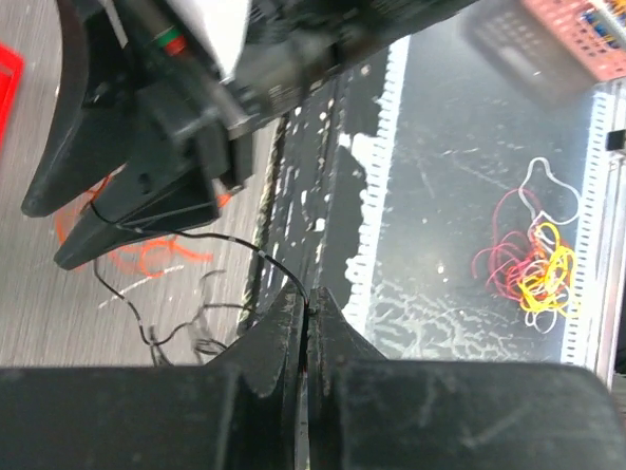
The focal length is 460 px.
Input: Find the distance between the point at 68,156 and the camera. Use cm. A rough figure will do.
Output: 20 cm.
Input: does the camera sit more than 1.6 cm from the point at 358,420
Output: yes
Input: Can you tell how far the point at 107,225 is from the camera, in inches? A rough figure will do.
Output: It's 8 in away.
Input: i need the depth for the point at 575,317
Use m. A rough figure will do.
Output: That's 0.65 m.
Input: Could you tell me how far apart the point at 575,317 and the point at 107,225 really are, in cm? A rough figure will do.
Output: Looks like 66 cm.
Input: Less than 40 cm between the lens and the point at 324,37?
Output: yes
